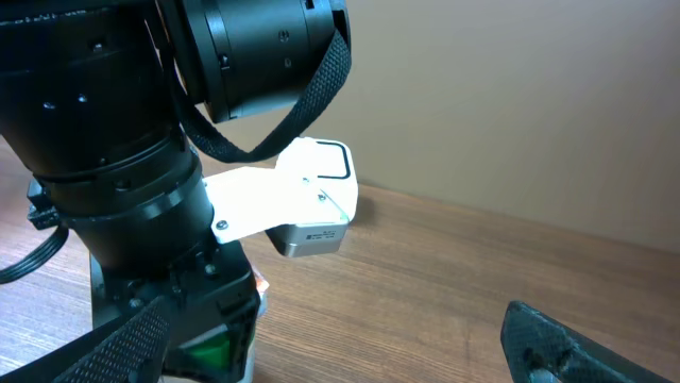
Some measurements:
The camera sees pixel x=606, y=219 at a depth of 0.567 metres.
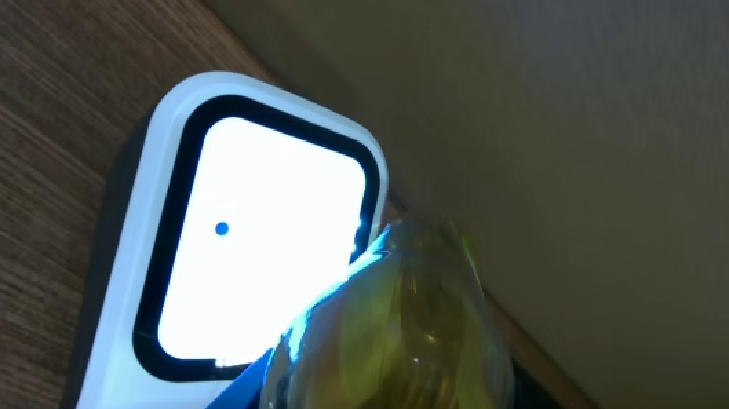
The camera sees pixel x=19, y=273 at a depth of 0.165 metres.
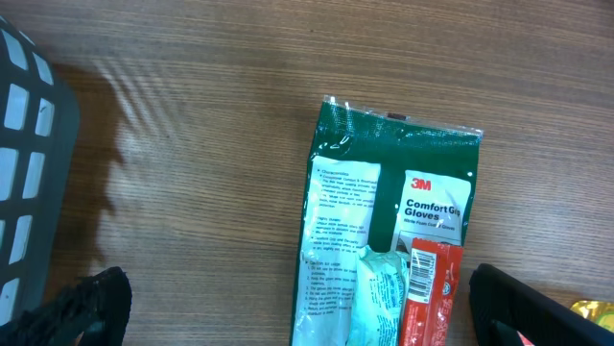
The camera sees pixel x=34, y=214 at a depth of 0.196 metres.
